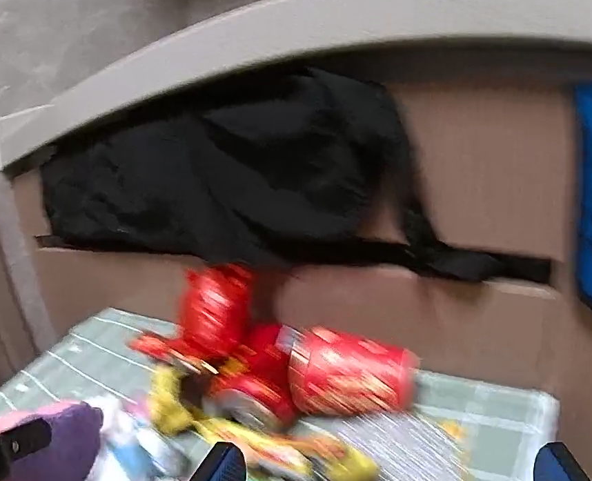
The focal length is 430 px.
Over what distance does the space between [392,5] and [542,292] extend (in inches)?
9.48

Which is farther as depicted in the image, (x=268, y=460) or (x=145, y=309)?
(x=145, y=309)

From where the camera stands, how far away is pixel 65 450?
0.236 metres

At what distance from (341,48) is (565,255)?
0.746ft

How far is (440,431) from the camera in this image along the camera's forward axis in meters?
0.271

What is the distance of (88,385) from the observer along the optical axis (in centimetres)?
43.6

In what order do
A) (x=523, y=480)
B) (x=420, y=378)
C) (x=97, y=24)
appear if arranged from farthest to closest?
(x=97, y=24) > (x=420, y=378) > (x=523, y=480)

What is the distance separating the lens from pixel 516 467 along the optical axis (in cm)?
23.2

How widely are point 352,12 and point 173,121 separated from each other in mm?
223

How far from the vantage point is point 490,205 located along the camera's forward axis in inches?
11.33

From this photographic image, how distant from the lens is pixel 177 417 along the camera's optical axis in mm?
328

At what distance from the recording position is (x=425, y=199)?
315 mm

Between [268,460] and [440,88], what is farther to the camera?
[440,88]

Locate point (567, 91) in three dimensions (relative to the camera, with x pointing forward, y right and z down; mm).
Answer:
(232, 172, -111)

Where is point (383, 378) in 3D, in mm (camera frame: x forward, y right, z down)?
(289, 62, 99)

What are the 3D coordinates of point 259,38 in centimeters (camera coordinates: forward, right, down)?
(32.4, -3.7, -16.8)

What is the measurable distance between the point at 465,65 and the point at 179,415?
0.349 meters

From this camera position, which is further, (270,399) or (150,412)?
(150,412)

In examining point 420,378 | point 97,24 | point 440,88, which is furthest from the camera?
point 97,24

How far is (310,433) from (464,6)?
0.333 meters

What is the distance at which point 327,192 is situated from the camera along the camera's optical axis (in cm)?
35.0

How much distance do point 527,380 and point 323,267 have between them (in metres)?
0.209

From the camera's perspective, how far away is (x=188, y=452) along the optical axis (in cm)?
31.3
